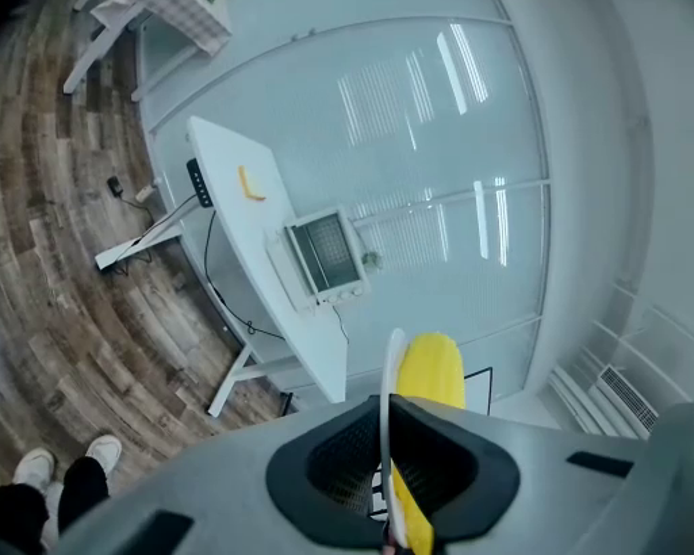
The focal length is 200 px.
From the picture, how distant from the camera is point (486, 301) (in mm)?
1276

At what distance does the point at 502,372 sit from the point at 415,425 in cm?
229.0

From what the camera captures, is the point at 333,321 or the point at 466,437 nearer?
the point at 466,437

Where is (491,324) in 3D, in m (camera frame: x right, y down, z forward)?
(1.141, 0.360, 1.347)

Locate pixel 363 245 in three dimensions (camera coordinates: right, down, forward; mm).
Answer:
(93, -187, 1187)

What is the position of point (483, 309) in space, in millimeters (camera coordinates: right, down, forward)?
(1011, 227, 1301)

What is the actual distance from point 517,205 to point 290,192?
4.558ft

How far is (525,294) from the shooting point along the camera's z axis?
124.2 centimetres

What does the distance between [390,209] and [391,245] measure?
0.694 feet

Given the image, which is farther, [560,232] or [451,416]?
[560,232]

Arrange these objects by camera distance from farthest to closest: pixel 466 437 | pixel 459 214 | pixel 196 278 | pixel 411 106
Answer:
pixel 196 278, pixel 459 214, pixel 411 106, pixel 466 437

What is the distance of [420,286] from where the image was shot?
126.1cm

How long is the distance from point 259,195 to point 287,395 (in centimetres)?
161.3

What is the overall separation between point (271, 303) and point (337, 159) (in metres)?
0.82

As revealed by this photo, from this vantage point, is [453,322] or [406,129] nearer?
[406,129]

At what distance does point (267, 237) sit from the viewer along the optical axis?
73.6cm

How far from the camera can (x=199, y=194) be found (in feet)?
1.62

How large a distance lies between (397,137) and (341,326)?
1.16 m

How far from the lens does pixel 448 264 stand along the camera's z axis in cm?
119.8

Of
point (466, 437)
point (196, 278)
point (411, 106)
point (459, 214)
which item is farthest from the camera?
point (196, 278)

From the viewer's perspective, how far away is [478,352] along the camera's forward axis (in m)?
1.45

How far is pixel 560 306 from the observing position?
48.06 inches

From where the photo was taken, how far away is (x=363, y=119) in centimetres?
92.9
